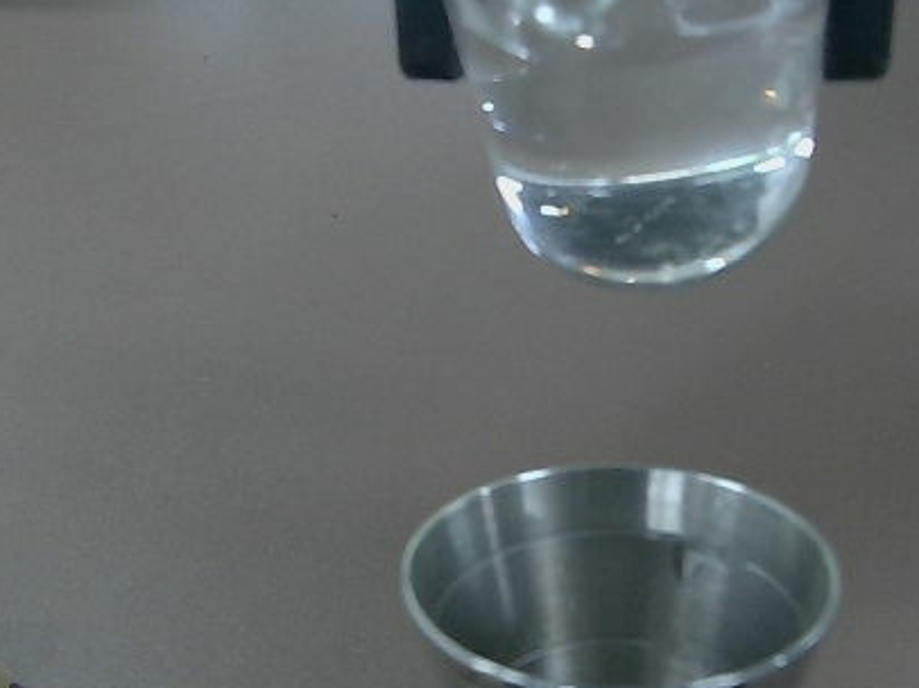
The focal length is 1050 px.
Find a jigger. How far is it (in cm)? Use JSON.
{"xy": [623, 618], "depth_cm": 14.3}
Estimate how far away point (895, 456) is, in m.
0.348
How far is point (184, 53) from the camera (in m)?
0.575
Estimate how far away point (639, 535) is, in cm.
14.2
